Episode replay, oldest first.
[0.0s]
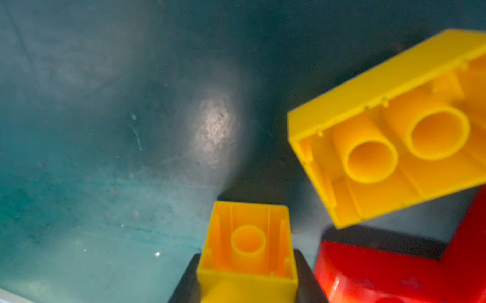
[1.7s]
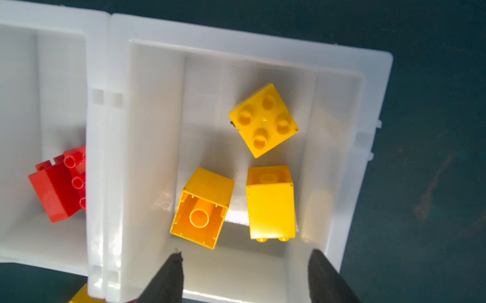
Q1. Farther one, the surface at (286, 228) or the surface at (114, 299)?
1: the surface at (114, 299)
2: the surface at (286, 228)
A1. 2

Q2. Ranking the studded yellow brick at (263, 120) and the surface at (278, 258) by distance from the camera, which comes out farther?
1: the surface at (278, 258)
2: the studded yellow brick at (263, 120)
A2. 1

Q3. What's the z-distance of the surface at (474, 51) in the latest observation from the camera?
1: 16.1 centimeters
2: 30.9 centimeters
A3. 1

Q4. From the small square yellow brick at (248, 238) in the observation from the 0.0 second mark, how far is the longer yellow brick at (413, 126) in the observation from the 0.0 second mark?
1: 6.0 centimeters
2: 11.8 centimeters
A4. 1

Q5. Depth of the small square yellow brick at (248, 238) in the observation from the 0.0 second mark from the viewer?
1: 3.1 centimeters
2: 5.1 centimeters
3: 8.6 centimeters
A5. 3

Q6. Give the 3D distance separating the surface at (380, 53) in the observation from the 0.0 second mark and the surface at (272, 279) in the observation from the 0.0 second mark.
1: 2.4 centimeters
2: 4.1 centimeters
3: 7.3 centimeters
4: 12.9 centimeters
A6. 3

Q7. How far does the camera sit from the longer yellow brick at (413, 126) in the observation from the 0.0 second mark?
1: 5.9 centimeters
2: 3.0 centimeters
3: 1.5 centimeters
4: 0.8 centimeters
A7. 1

